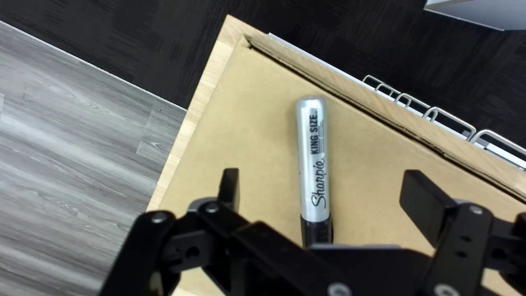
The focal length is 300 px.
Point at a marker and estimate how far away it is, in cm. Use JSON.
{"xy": [317, 222], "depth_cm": 22.1}
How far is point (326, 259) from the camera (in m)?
0.090
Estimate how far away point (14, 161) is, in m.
1.309
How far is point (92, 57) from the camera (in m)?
1.149
